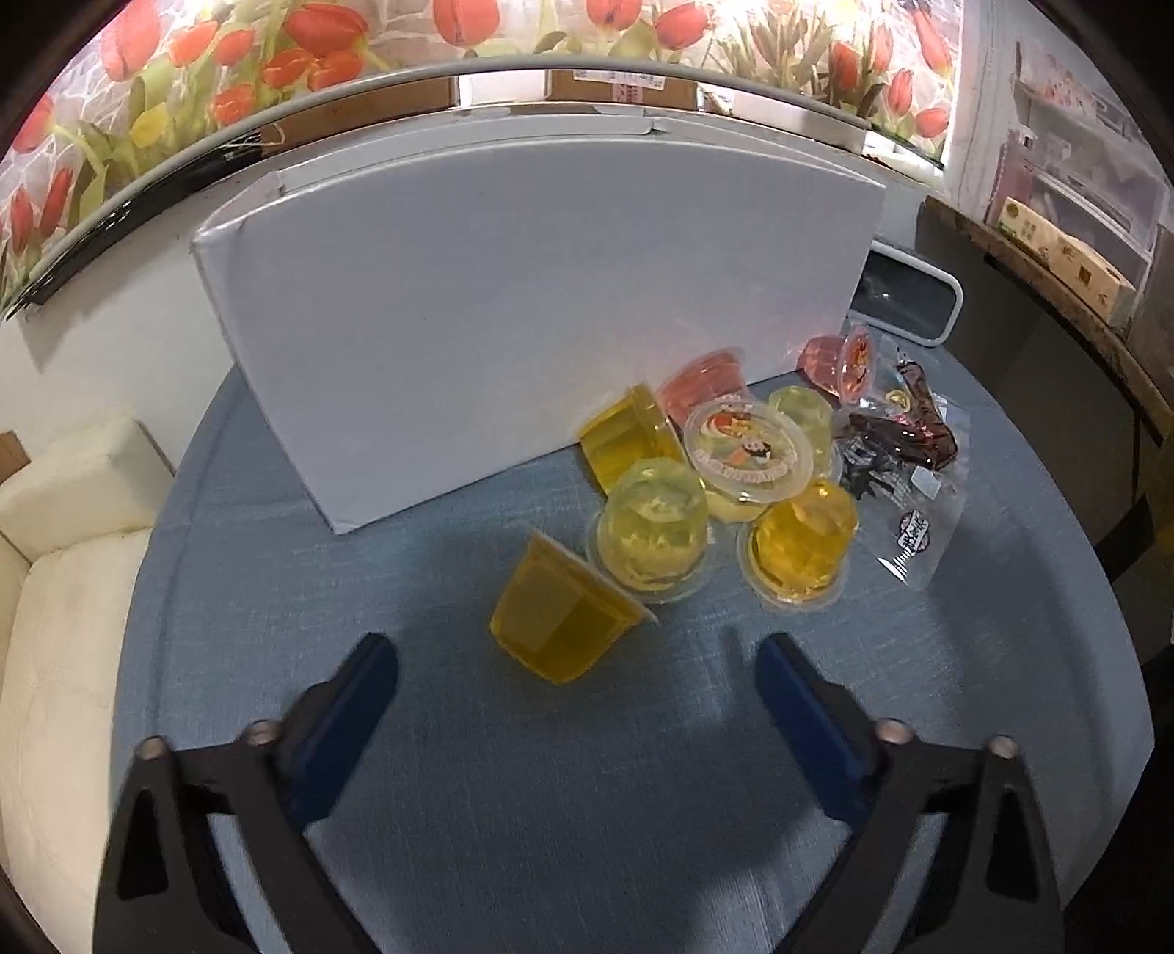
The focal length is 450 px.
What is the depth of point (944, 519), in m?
0.163
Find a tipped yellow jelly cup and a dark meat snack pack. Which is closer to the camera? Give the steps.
Tipped yellow jelly cup: pixel (558, 621), depth ≈ 11.2 cm
Dark meat snack pack: pixel (903, 440), depth ≈ 17.5 cm
Comparison: 11.2 < 17.5
Closer: tipped yellow jelly cup
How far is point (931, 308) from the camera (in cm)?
25.0
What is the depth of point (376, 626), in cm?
13.6
